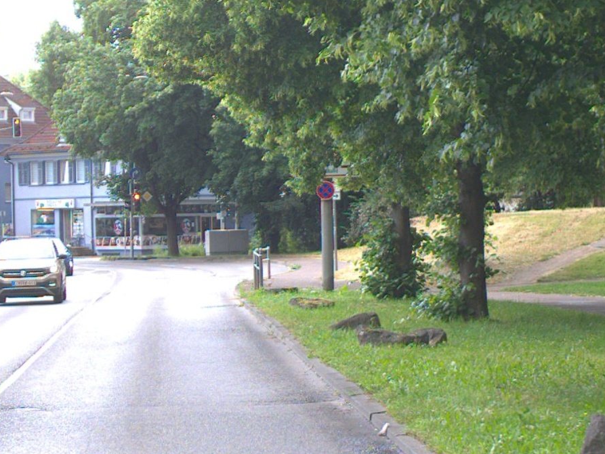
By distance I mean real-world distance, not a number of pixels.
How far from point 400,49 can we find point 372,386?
449cm

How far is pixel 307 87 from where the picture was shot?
30711 mm

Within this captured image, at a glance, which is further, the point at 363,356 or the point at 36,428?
the point at 363,356

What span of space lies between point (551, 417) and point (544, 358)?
27.6 ft

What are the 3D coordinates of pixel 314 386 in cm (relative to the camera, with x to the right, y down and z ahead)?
(12, 159, 2327)

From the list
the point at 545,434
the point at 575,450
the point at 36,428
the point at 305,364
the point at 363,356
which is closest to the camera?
the point at 575,450

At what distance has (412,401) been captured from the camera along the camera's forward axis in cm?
1933

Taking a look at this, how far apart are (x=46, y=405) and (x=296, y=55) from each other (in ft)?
34.6

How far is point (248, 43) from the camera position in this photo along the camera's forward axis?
30.8 metres

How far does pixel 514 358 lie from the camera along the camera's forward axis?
2374 centimetres

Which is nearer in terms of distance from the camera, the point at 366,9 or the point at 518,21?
the point at 518,21

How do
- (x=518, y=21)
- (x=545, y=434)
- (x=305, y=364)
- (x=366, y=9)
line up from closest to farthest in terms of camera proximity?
(x=545, y=434) < (x=518, y=21) < (x=366, y=9) < (x=305, y=364)

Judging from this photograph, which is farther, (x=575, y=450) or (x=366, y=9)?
(x=366, y=9)

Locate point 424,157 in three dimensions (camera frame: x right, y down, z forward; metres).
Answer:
(1.86, -1.05, 35.44)

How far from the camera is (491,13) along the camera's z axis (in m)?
16.7

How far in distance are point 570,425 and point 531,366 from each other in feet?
24.7

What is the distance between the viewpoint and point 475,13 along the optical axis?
16695 mm

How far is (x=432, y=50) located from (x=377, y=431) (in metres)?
3.14

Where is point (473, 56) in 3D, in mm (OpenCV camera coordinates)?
(1306, -1292, 17830)

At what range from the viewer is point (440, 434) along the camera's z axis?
1652cm

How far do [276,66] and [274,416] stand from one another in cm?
1344

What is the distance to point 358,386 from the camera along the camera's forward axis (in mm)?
22044

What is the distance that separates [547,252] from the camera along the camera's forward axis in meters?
62.2
